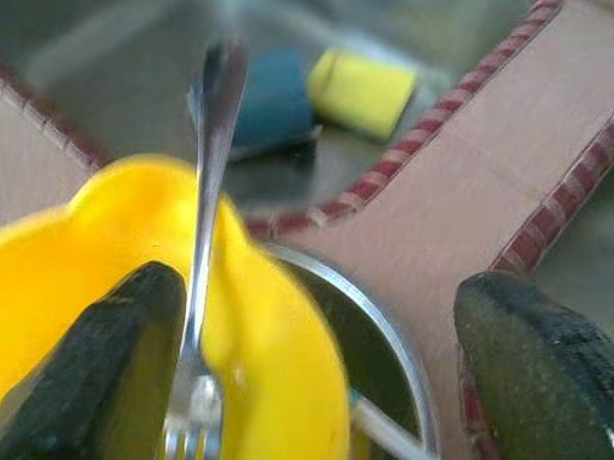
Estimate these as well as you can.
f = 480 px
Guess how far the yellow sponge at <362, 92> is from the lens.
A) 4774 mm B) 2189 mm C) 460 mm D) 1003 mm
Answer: C
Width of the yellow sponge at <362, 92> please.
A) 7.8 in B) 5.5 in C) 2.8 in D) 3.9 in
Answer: D
